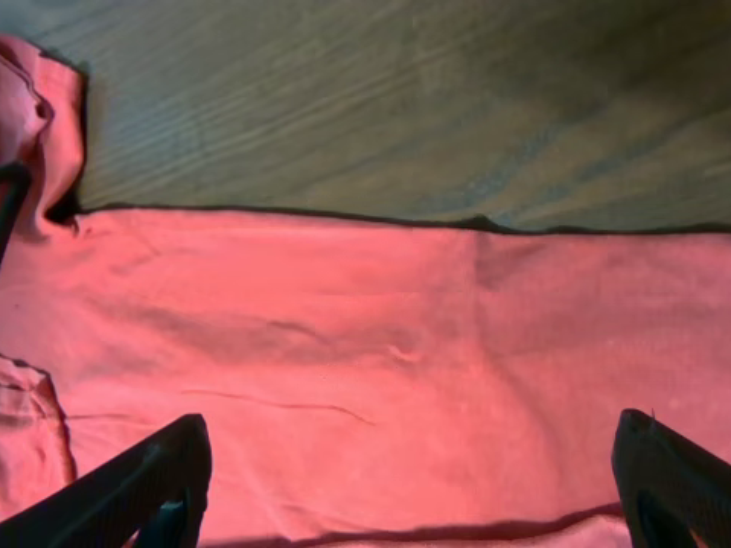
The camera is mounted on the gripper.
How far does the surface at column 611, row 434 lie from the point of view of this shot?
Maybe 20.3 centimeters.
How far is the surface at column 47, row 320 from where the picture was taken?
The camera is 39.2 centimeters from the surface at column 47, row 320.
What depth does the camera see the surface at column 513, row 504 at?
Roughly 22.6 centimeters from the viewpoint.
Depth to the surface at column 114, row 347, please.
Its depth is about 35.6 centimeters.
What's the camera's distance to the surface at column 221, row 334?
It's about 30.7 centimeters away.
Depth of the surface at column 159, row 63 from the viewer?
Depth: 31.3 centimeters.
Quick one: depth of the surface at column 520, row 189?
Estimated at 21.4 centimeters.
